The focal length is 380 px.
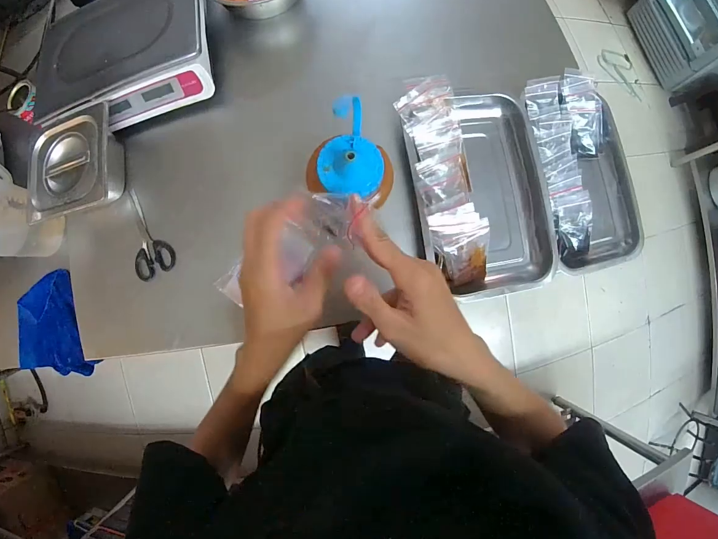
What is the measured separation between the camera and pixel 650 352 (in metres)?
1.409

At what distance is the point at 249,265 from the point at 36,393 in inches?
70.37

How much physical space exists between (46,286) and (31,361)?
17.5 centimetres

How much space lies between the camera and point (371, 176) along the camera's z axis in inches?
12.82

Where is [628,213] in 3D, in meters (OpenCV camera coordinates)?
(0.470, -0.087, 0.531)

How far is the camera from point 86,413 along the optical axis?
1.301 meters

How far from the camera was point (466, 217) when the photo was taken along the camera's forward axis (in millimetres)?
493

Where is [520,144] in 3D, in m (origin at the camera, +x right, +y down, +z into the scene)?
(0.255, -0.189, 0.530)

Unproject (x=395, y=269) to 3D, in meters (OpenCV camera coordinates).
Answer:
(0.027, 0.000, 0.281)

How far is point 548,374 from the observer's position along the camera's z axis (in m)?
1.401

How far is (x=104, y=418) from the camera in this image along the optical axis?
1.316 meters

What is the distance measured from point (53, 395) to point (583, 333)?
7.740ft

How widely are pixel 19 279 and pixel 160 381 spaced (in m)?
0.843

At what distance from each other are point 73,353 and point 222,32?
0.665 m

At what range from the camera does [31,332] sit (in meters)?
0.547

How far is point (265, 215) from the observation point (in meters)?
0.289

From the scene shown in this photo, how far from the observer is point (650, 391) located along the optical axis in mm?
1400

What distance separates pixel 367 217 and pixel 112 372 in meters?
1.475
